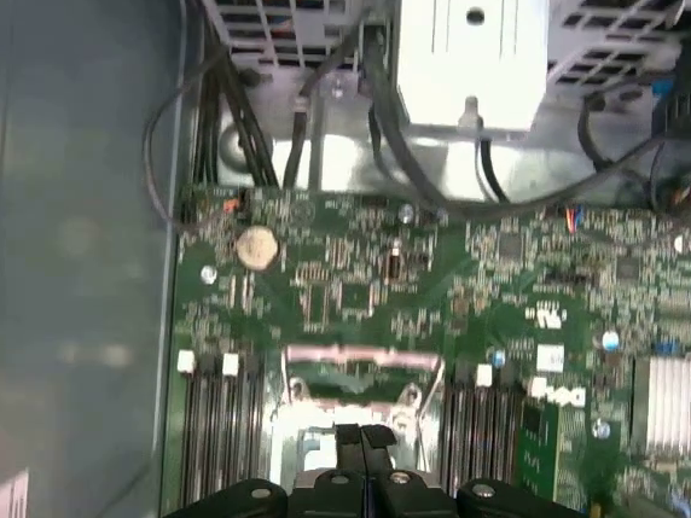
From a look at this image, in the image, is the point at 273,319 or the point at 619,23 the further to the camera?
the point at 273,319

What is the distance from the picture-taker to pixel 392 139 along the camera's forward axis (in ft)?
0.56

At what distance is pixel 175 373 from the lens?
0.23 meters

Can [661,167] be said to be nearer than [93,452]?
No

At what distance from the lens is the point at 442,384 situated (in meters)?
0.23

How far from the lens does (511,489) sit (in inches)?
4.32

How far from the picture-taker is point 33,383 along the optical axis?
130 millimetres

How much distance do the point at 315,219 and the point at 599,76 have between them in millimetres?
154

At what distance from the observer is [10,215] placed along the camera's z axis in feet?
0.38

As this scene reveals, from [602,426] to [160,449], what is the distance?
0.702 ft

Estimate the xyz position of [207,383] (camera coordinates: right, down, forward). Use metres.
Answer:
(-0.066, 0.060, 0.227)

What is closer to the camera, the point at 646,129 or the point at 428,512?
the point at 428,512

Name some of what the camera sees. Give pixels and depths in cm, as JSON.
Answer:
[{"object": "round coin battery", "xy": [259, 246], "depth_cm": 22.8}, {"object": "green motherboard", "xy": [359, 281], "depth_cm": 23.4}]

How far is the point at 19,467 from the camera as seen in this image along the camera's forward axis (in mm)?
126

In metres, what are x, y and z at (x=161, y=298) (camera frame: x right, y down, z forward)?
(-0.087, 0.019, 0.223)

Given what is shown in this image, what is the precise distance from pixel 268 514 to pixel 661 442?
8.22 inches

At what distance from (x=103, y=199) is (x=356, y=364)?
134 millimetres

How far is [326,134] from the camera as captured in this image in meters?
0.25
